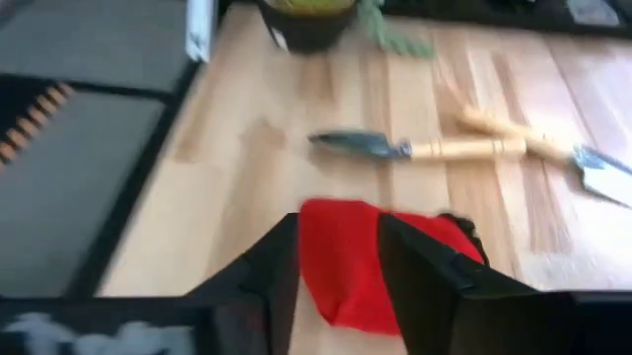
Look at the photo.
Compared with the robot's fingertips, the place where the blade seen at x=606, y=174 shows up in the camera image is higher.
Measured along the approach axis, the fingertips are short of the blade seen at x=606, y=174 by 15 centimetres.
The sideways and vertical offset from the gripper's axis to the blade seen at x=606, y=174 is 23 centimetres right and 4 centimetres down.
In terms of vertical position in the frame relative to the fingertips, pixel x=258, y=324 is further down.
